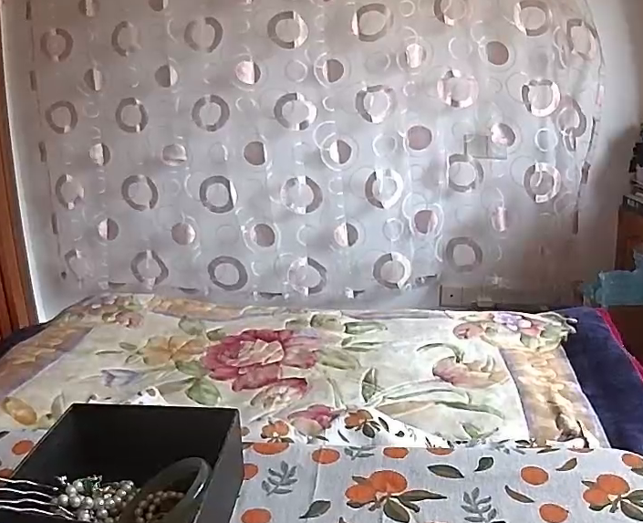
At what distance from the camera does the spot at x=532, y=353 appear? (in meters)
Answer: 1.24 m
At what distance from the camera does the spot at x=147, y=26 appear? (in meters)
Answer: 2.05 m
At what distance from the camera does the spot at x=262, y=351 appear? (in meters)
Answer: 1.26 m
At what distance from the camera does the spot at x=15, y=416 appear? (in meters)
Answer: 0.87 m
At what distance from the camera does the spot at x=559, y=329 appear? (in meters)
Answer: 1.34 m
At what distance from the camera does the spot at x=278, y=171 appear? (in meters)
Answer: 2.16 m
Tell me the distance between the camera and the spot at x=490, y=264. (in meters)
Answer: 2.17 m
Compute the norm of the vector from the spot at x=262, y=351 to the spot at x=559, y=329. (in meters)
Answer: 0.75 m
